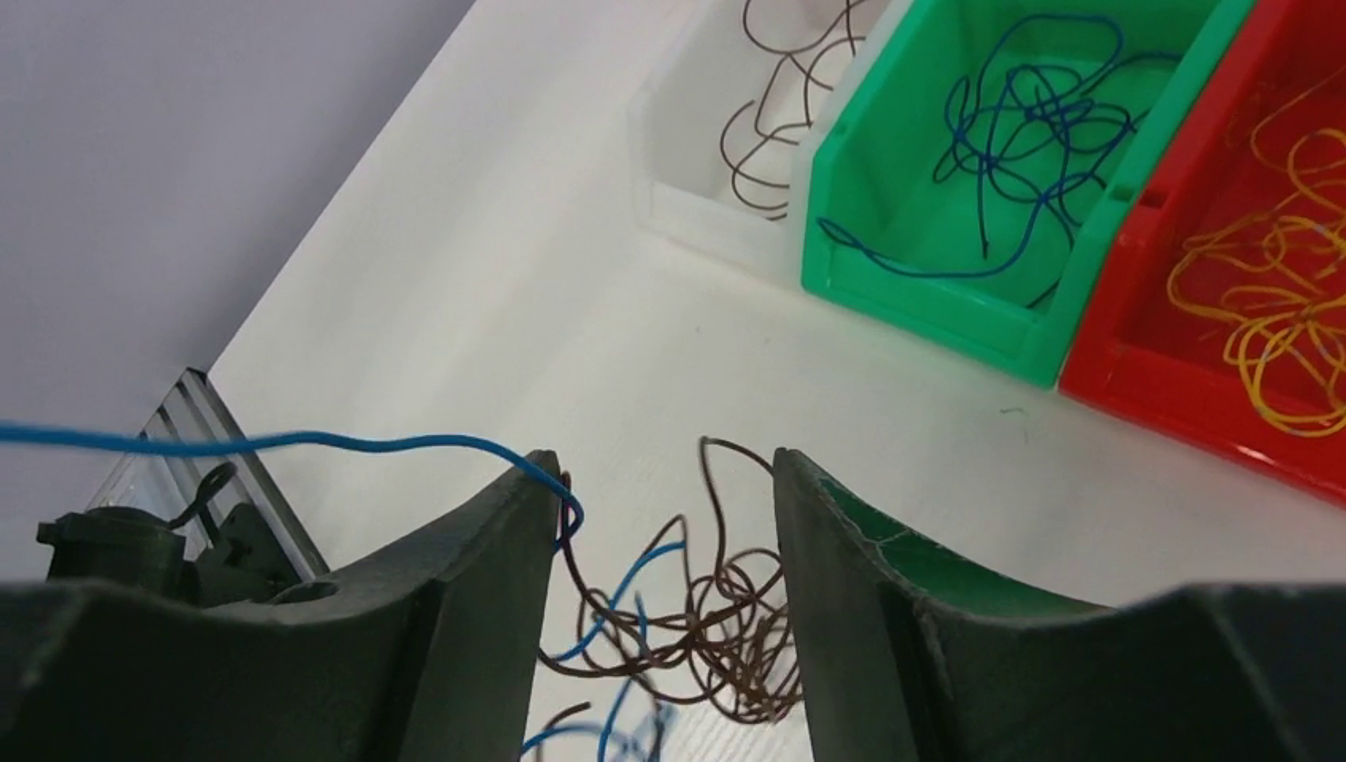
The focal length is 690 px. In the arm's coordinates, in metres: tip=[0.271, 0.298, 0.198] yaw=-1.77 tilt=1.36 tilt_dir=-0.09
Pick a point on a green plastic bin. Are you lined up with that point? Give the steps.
Green plastic bin: at (876, 191)
Spot straight below the gripper: (863, 584)
Offset right in the picture ≈ 0.037 m
Offset up in the picture ≈ 0.173 m
Picture right, in the arm's axes = (cos(yaw), sin(yaw)) = (cos(-1.77), sin(-1.77)) = (-0.198, -0.980)
Picture up, in the arm's axes = (-sin(yaw), cos(yaw)) = (0.980, -0.198)
Move = offset right × picture right + offset up × picture up = 0.037 × (-0.198, -0.980) + 0.173 × (0.980, -0.198) = (0.162, -0.071) m
Target = tip + move = (0.271, 0.298) + (0.162, -0.071) = (0.433, 0.227) m
Length of the move = √(0.162² + (-0.071)²) = 0.177 m
Lined up (within 0.02 m)? 0.177 ≥ 0.02, so no
